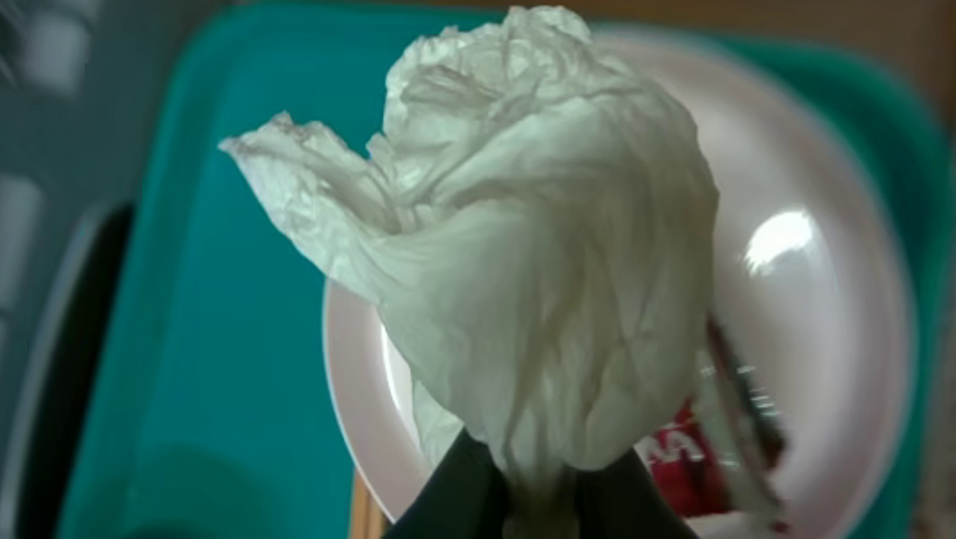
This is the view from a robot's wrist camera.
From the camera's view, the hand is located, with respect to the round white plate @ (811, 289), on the left.
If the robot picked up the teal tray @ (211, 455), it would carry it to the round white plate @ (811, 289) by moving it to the right in the frame.
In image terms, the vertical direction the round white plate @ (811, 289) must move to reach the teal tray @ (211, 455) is down.
